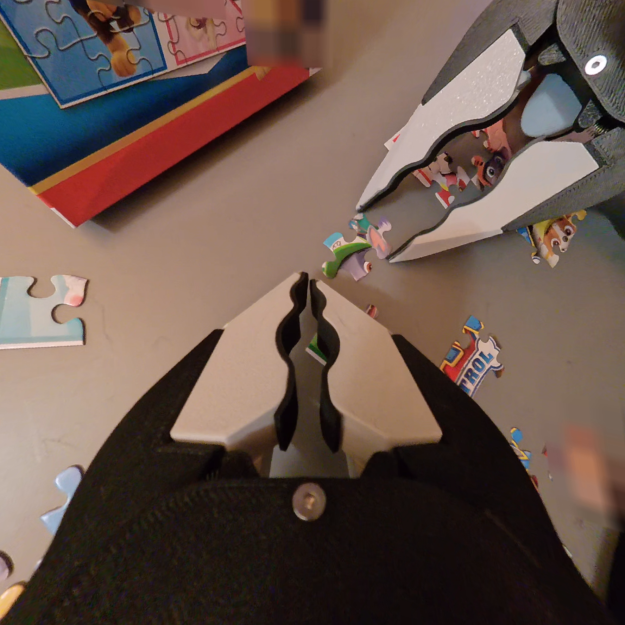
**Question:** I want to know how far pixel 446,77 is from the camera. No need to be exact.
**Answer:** 13 cm

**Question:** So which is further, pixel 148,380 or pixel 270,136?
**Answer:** pixel 270,136

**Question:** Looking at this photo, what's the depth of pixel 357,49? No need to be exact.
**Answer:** 21 cm

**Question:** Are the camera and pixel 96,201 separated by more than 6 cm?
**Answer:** yes

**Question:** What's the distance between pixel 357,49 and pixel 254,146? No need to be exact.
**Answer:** 12 cm

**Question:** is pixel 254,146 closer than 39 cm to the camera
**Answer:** yes

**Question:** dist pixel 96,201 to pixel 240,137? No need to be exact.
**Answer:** 9 cm

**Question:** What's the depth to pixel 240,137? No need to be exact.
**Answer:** 18 cm

